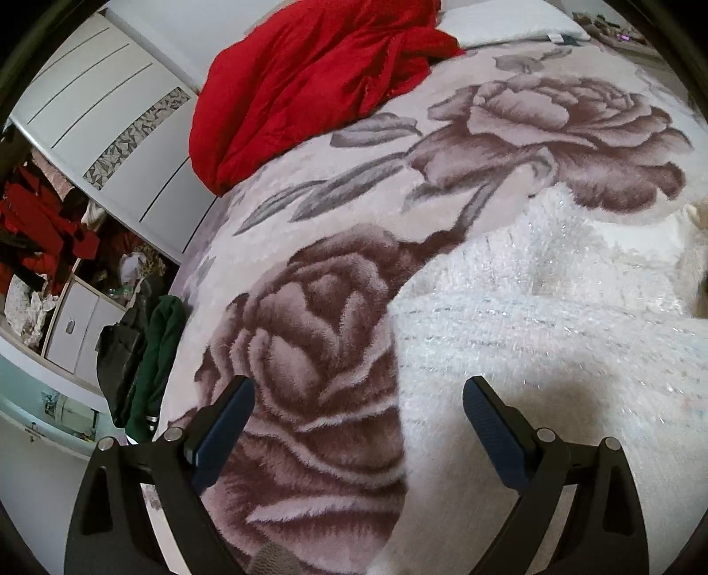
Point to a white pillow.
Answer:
(508, 22)

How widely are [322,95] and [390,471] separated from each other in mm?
707

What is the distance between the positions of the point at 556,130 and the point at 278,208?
0.483 metres

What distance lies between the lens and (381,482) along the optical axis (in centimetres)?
16.6

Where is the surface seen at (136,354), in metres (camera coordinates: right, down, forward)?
(-0.448, 0.111, 0.400)

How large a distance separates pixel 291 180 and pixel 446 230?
389 millimetres

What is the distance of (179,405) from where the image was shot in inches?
13.67

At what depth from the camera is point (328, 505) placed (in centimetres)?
17.0

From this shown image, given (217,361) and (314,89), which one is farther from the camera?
(314,89)

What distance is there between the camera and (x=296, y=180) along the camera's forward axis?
50.0cm

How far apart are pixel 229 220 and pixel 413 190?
502 millimetres

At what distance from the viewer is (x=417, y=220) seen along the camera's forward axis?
282mm

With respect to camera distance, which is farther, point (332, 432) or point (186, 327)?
point (186, 327)

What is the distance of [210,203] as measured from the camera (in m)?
1.249

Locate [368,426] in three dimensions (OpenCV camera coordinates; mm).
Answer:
(8, 100, 195)

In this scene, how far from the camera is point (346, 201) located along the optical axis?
0.366 meters

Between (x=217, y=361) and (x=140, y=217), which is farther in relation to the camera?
(x=140, y=217)

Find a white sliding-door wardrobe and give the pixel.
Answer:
(102, 102)

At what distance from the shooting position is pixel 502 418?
0.256 feet

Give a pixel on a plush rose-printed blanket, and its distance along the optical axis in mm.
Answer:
(336, 283), 291 mm
